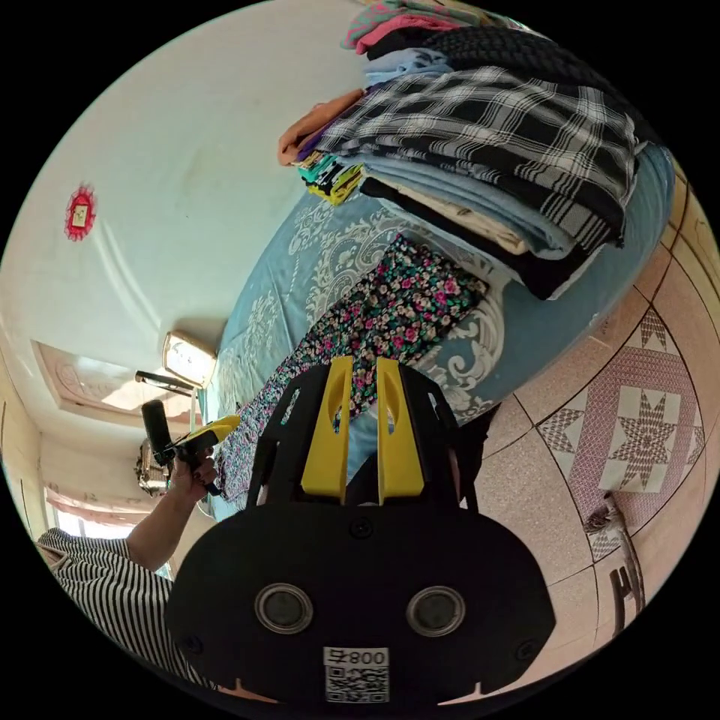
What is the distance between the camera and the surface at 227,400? 30.7 in
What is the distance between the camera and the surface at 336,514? 1.9 in
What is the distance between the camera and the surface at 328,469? 2.5 in
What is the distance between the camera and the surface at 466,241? 8.1 in
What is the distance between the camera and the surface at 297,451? 2.6 in
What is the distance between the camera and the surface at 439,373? 9.8 in
